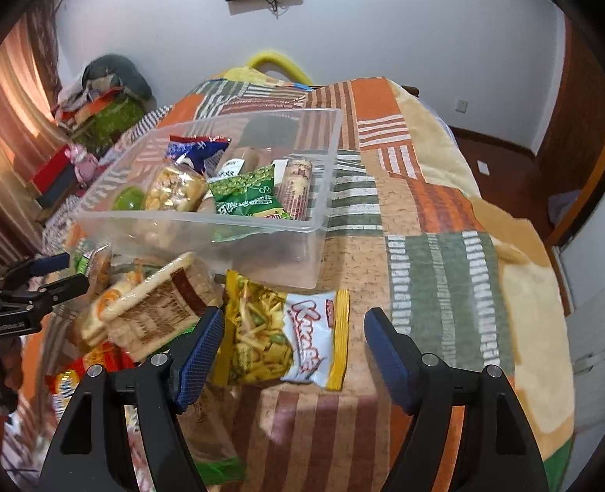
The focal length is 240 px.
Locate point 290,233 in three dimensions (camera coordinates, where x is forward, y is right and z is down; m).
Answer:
(0.122, -0.006, -0.006)

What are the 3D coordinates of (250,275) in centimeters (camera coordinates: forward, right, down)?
(17.6, -3.9, 2.2)

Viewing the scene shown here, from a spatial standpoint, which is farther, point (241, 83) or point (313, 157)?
point (241, 83)

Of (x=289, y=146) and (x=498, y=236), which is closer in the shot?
(x=498, y=236)

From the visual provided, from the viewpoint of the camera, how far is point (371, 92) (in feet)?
1.566

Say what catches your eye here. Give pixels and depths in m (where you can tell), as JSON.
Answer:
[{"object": "clear plastic box", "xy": [207, 224]}, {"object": "brown biscuit pack", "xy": [156, 301], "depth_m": 0.112}, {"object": "green pea bag", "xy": [249, 193], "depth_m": 0.172}, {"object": "blanket", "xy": [435, 275], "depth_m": 0.164}]

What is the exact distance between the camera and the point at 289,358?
0.125m

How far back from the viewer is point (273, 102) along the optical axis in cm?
49.5

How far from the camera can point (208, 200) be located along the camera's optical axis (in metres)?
0.192

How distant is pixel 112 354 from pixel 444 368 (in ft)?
0.639

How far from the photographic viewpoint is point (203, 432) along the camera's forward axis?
105 millimetres

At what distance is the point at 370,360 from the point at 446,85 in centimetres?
171.7

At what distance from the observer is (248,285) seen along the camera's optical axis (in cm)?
13.5

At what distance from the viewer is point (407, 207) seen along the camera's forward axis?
0.666 ft

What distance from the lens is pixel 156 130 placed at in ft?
0.807

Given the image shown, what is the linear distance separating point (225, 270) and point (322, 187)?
3.99 inches

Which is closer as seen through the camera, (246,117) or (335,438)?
(335,438)
